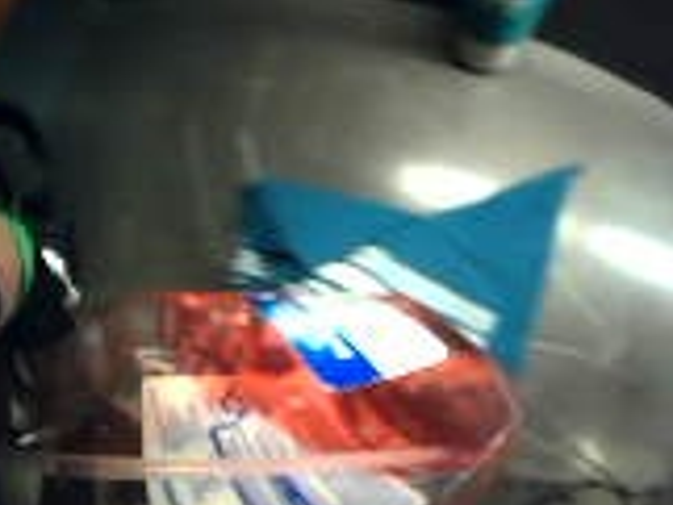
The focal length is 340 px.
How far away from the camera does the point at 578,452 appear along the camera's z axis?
30.2 centimetres

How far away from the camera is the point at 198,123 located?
15.53 inches

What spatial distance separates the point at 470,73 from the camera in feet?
1.07

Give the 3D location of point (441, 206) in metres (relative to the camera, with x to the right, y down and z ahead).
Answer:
(0.103, -0.046, 0.328)

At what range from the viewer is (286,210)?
354 millimetres

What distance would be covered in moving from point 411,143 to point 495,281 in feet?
0.54

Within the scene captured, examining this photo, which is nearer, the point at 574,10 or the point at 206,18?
the point at 574,10

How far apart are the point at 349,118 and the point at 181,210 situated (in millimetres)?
228

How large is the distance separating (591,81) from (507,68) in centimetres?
11.6

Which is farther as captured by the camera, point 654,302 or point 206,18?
point 206,18

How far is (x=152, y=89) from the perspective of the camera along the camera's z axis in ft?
1.35

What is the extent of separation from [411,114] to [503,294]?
0.694 feet

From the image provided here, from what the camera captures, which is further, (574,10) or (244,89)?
(244,89)

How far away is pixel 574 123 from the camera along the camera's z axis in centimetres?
30.0

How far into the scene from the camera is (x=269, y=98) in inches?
14.76

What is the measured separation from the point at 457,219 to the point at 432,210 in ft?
0.09

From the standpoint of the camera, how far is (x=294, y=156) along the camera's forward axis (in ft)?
1.20

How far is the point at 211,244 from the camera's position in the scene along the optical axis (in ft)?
1.27

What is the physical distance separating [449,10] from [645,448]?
631mm

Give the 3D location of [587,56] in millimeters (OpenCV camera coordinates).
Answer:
(289, -233, 283)

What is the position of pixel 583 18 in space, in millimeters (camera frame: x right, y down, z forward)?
(254, -251, 240)
